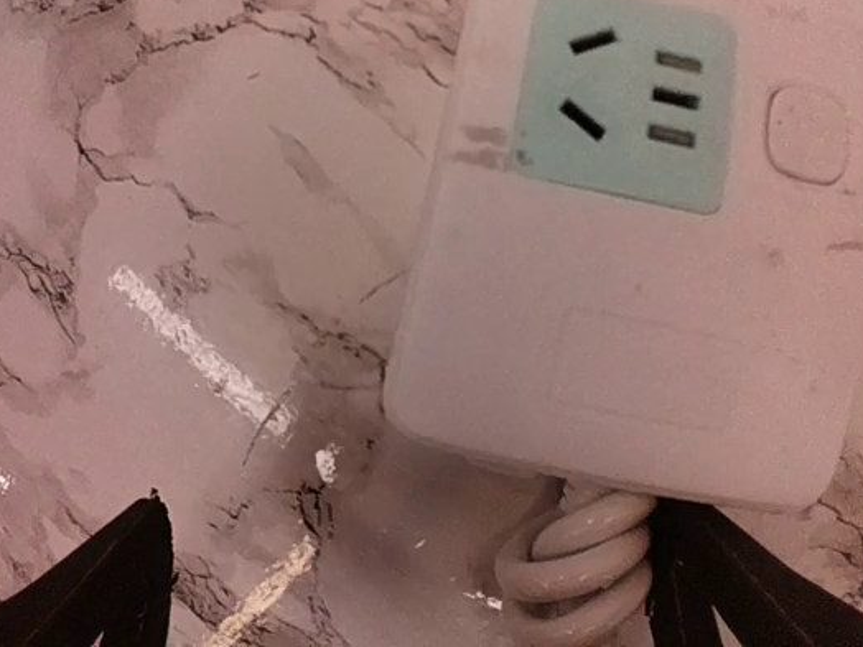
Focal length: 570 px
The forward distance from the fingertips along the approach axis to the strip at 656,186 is 0.01 metres.
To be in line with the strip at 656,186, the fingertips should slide 0.04 metres to the right.
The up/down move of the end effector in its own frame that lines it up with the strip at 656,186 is 0.06 metres up.
